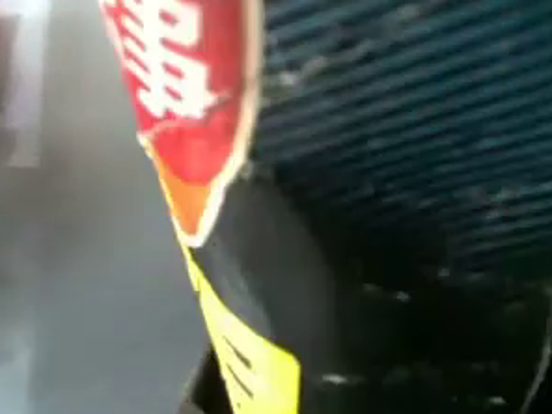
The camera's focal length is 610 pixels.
farther item, the surface at [96, 107] vs the surface at [161, 263]: The surface at [96, 107].
farther item, the surface at [137, 353] vs the surface at [131, 153]: The surface at [131, 153].
farther item, the surface at [140, 193] vs the surface at [96, 88]: The surface at [96, 88].
the surface at [69, 140] distance from viewpoint: 324 millimeters.
the surface at [96, 107] to the surface at [69, 140] dist: 26 millimeters.
Distance (the surface at [131, 153], the surface at [140, 193]): 28 millimeters.
dist the surface at [137, 353] to the surface at [96, 88]: 175 millimeters.
